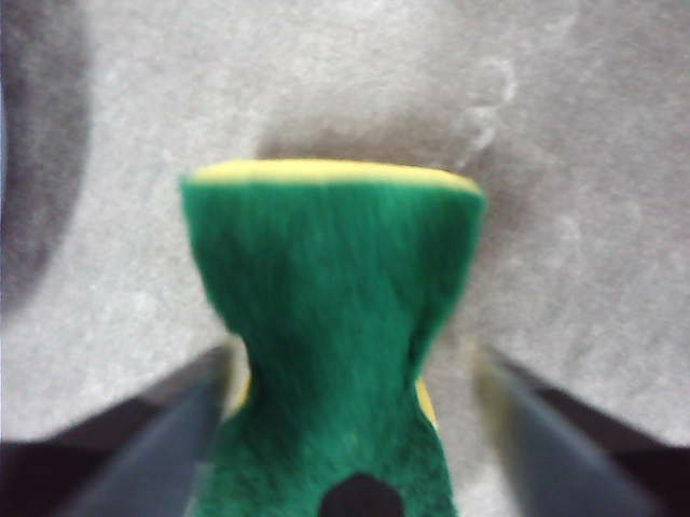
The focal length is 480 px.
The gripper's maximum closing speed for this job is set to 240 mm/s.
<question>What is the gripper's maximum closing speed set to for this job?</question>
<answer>240 mm/s</answer>
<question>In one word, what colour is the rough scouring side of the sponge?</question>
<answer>Green</answer>
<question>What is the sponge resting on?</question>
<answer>a grey, speckled surface</answer>
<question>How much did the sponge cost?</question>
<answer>can't tell from the photo</answer>
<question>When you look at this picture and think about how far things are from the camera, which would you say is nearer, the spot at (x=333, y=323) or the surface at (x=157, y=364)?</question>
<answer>The spot at (x=333, y=323).</answer>
